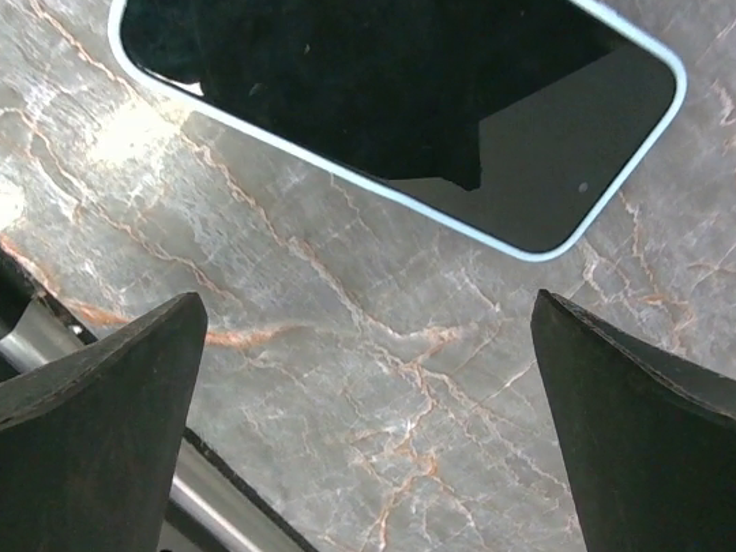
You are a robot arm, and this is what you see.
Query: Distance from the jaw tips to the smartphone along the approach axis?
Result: 6.5 centimetres
